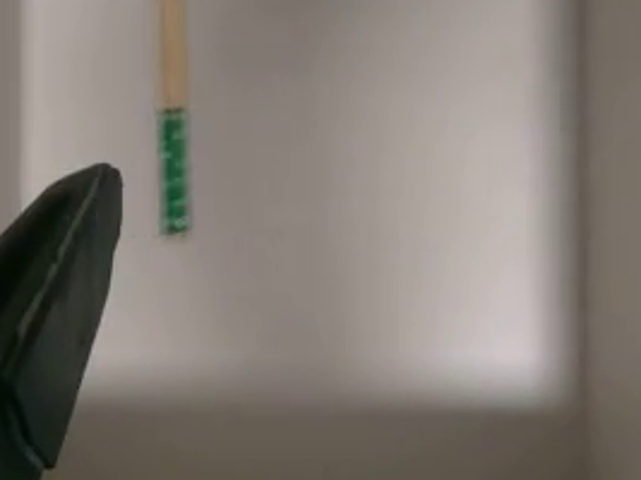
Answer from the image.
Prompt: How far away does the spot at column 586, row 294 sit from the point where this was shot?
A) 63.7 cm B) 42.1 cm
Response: B)

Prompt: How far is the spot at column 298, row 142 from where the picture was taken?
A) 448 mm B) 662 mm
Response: A)

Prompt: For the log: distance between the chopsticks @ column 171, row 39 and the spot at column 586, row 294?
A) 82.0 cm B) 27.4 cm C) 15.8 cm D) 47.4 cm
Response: B)

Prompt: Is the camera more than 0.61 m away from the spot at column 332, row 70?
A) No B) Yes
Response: A)

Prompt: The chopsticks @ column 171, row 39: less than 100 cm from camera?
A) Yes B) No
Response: A)

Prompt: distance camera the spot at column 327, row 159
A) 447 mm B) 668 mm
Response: A)

